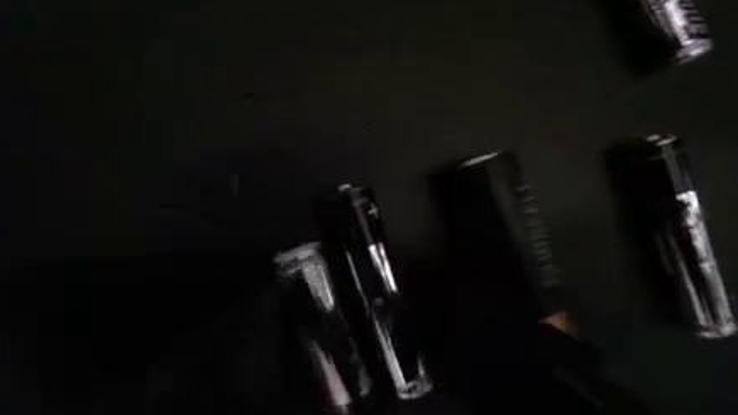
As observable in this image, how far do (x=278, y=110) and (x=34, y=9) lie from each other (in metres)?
0.054

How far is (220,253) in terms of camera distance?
0.114 metres

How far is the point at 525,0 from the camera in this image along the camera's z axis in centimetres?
12.5

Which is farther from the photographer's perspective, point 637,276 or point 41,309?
point 637,276

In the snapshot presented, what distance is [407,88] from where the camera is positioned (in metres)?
0.120

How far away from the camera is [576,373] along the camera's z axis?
7.1cm

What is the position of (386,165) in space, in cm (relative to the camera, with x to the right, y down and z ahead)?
(0.3, -0.9, 12.0)

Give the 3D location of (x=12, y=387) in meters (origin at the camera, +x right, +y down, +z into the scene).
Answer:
(-0.074, 0.038, 0.106)

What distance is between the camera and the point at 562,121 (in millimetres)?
127

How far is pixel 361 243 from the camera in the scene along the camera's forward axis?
0.110 m

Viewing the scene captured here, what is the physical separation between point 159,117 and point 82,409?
0.064 meters

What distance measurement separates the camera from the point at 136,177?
11.0 centimetres

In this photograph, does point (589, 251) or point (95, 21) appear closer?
point (95, 21)

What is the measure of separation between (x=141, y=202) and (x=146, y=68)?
0.028 meters

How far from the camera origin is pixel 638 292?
0.131 meters

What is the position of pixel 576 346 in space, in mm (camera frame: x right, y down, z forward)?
(29, 20, 81)

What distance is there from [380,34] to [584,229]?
63 millimetres

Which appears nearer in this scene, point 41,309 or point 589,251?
point 41,309

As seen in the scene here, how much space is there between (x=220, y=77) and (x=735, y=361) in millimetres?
134

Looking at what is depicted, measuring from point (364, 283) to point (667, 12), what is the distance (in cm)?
8.6

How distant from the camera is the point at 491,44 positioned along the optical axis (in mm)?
124
